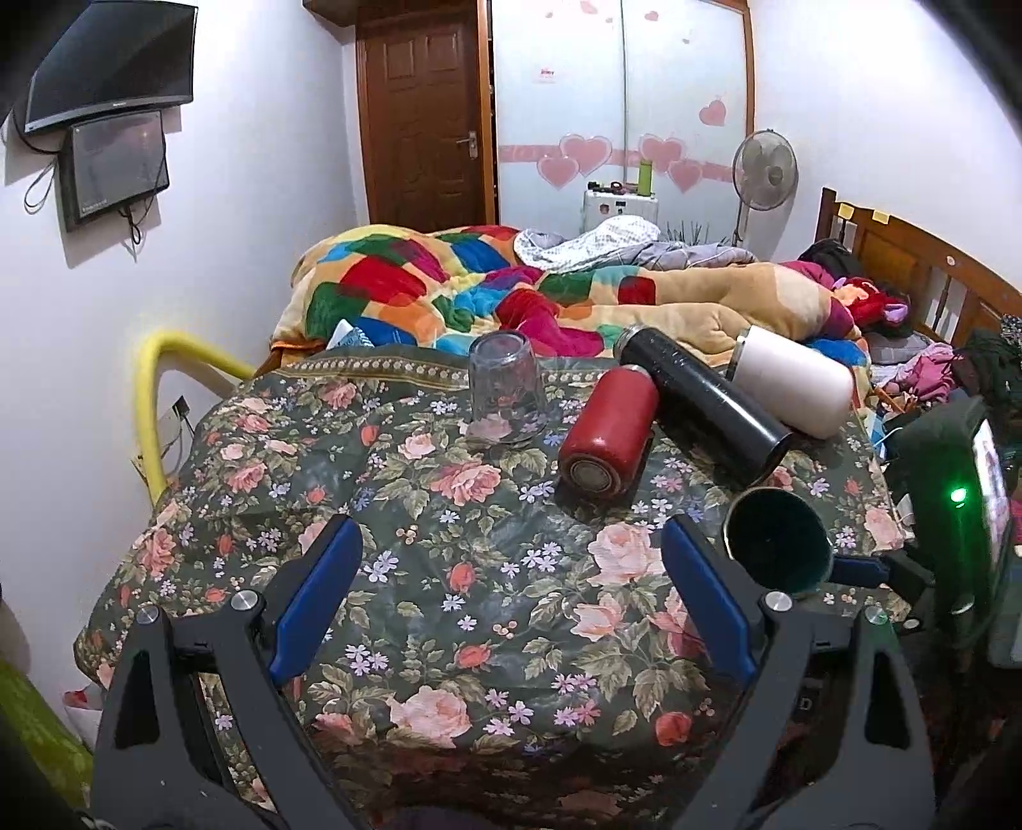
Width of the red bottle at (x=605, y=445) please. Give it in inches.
Around 2.2 in.
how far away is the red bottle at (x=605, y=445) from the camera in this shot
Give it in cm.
Around 26.9 cm.
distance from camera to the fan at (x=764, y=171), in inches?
Around 49.9 in.
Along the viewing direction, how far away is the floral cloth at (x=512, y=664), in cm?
Around 20.2 cm.
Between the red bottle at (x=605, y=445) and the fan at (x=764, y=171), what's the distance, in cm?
Around 185.8 cm.
